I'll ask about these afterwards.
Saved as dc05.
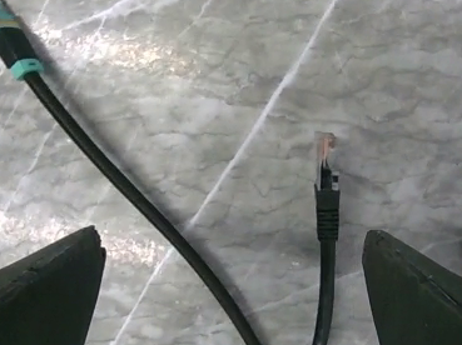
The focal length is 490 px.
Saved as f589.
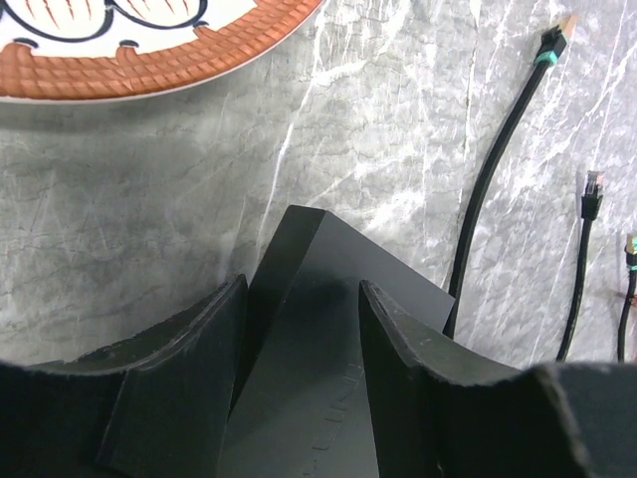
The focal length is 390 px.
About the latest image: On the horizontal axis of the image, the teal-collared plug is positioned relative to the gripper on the right.
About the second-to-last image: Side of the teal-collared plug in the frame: left.
